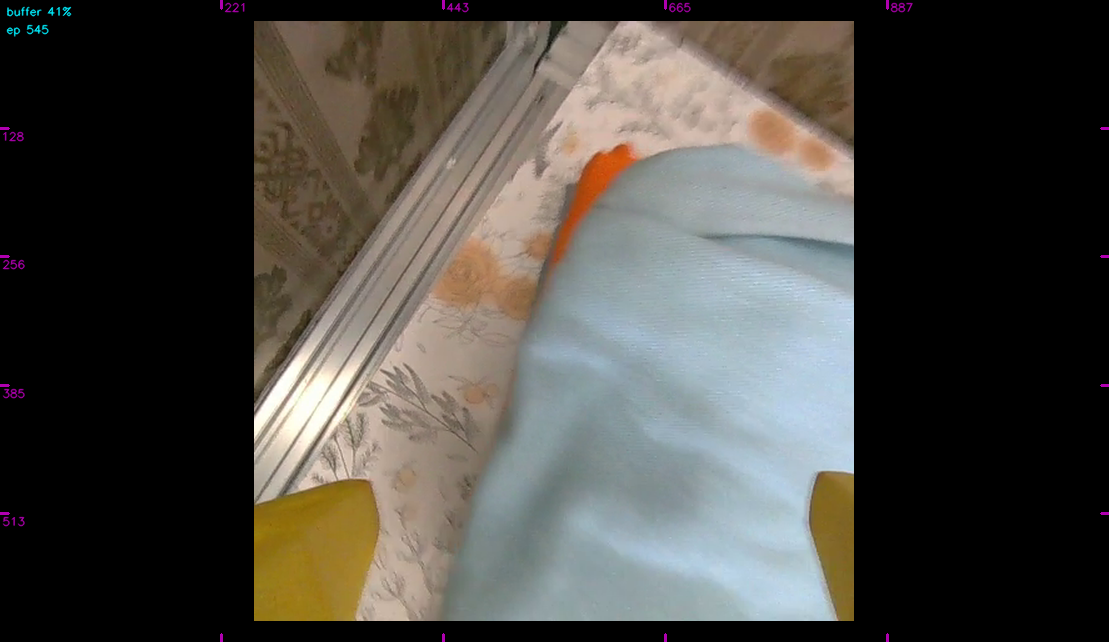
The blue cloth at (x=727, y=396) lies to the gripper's right.
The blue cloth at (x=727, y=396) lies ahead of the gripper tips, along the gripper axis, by 7.6 cm.
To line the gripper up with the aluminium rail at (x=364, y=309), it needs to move 15.0 cm to the left.
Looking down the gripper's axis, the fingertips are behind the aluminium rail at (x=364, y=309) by 23.1 cm.
